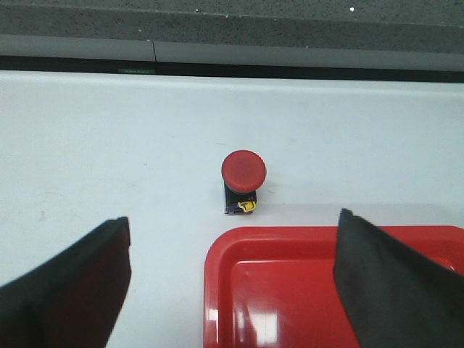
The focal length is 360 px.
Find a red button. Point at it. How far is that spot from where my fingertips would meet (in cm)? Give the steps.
Where the fingertips would meet: at (231, 260), depth ≈ 11.6 cm
Red button: at (243, 168), depth ≈ 29.9 cm
Forward = object depth - fingertip depth = 29.9 - 11.6 = 18.3 cm
Right of the fingertips ≈ 1.0 cm
Down from the fingertips ≈ -2.5 cm
Distance = √(forward² + right² + down²) = √(18.3² + 1.0² + (-2.5)²) = 18.5 cm
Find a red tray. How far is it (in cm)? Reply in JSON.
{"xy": [271, 297], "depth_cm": 32.2}
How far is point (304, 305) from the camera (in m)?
0.321
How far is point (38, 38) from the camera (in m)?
0.372
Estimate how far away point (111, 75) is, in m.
0.416
